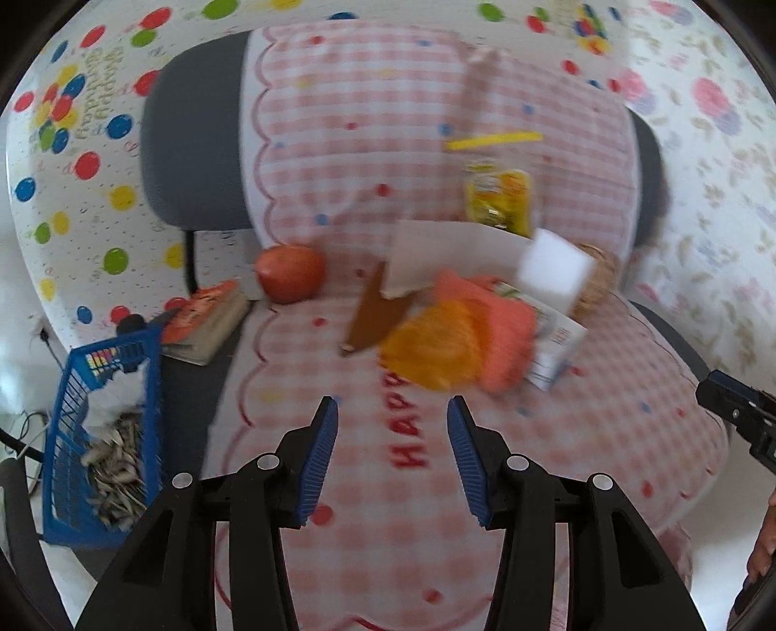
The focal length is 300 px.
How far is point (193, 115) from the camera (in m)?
0.218
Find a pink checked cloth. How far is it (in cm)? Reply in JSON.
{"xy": [369, 486], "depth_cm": 17.2}
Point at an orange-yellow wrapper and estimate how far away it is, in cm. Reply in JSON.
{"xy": [437, 345], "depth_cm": 23.5}
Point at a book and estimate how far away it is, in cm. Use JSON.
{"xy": [206, 325], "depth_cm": 24.9}
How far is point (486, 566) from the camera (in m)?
0.129
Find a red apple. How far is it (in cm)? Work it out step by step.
Location: (291, 272)
Edge pixels: (290, 244), (290, 304)
Apparent size = 304 - 244 = 60 px
Real size ≈ 6.7 cm
Distance = focal length · real size / apparent size = 300 · 6.7 / 60 = 33.5 cm
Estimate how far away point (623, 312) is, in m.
0.375
